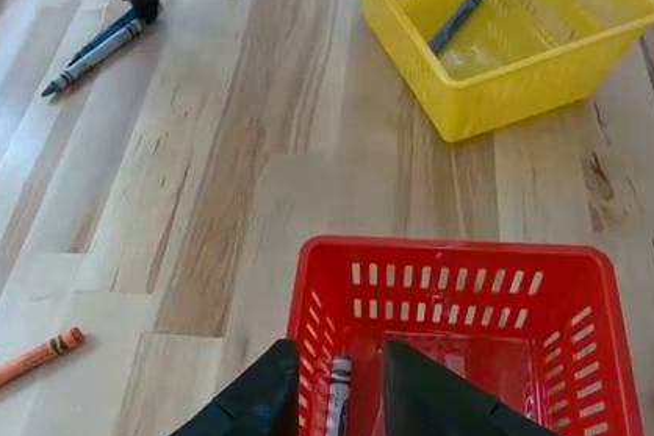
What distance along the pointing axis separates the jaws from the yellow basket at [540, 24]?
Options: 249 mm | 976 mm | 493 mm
249 mm

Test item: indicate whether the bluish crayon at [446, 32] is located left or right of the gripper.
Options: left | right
right

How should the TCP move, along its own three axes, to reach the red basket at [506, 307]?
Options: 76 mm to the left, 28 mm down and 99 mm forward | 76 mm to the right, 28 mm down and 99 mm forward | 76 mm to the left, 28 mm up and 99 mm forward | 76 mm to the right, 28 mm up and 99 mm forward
76 mm to the right, 28 mm down and 99 mm forward

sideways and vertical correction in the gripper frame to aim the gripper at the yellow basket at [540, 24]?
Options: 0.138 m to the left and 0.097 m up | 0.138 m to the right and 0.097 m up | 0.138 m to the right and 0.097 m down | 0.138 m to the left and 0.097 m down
0.138 m to the right and 0.097 m up

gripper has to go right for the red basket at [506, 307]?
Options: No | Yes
Yes

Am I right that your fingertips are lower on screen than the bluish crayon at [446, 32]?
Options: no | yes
yes

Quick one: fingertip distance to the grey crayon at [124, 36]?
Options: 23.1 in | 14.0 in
14.0 in

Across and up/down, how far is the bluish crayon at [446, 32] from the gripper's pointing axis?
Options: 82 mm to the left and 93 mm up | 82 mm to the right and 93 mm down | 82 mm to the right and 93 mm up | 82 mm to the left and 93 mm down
82 mm to the right and 93 mm up

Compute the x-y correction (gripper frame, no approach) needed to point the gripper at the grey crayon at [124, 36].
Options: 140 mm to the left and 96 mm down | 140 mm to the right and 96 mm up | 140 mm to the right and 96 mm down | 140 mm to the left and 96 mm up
140 mm to the left and 96 mm up

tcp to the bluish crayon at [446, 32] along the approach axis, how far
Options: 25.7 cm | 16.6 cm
25.7 cm

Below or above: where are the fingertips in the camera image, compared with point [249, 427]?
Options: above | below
above

